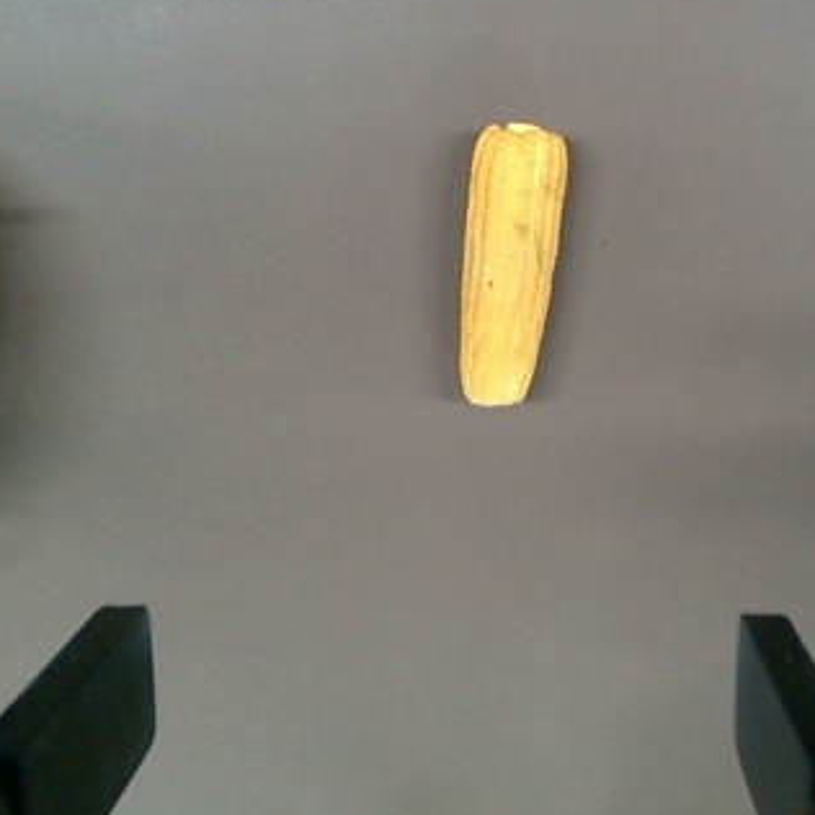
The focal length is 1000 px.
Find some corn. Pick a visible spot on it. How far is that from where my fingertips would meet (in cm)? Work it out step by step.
Where the fingertips would meet: at (454, 638), depth: about 16.4 cm
Corn: at (517, 192), depth: about 52.3 cm
Forward = object depth - fingertip depth = 52.3 - 16.4 = 35.9 cm
Right of the fingertips: about 0.9 cm
Down from the fingertips: about -10.3 cm
Distance = sqrt(forward^2 + right^2 + down^2) = sqrt(35.9^2 + 0.9^2 + (-10.3)^2) = 37.4 cm
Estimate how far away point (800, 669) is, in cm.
12.7
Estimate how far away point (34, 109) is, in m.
0.56
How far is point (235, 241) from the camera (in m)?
0.57
